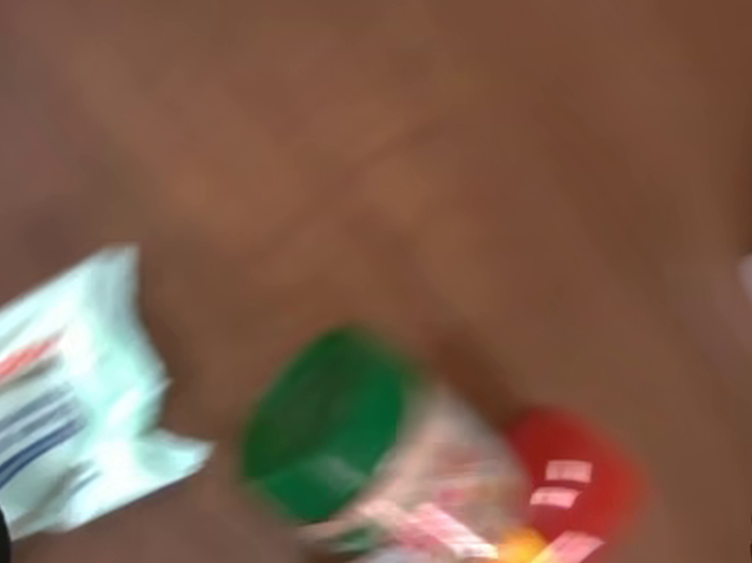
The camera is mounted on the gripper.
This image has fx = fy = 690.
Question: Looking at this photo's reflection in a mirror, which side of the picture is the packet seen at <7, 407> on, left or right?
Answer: right

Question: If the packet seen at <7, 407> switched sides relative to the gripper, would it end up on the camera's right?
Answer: yes

